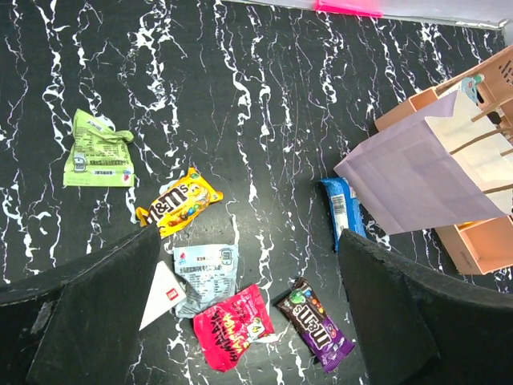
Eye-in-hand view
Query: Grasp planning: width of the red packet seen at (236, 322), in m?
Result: Around 0.071 meters across.
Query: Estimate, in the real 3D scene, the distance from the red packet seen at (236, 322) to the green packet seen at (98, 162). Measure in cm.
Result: About 28.4 centimeters apart.
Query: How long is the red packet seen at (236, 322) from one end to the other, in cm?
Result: It's 10.2 centimeters long.
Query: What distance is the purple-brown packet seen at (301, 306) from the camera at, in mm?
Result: I'd estimate 449 millimeters.
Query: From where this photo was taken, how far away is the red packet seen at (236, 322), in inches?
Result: The camera is 16.6 inches from the red packet seen at (236, 322).
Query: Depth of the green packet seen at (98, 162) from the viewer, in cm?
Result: The camera is 42.1 centimeters from the green packet seen at (98, 162).
